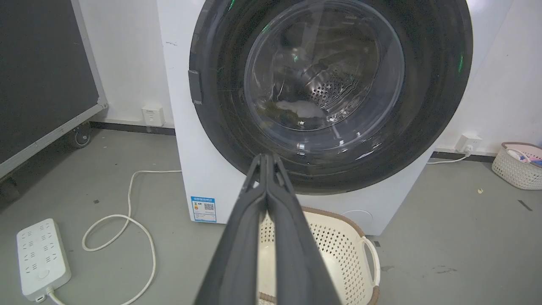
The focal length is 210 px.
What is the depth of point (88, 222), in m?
0.661
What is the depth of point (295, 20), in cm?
36.4
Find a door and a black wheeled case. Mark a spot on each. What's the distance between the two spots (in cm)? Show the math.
Door: at (428, 84), depth ≈ 36.4 cm
Black wheeled case: at (42, 84), depth ≈ 71.1 cm
Difference in the image plane ≈ 111.5 cm
Depth difference = 71.1 - 36.4 = 34.7 cm
Total distance = sqrt(difference in the image plane^2 + depth difference^2) = sqrt(111.5^2 + 34.7^2) = 116.8 cm
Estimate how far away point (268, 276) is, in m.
0.555
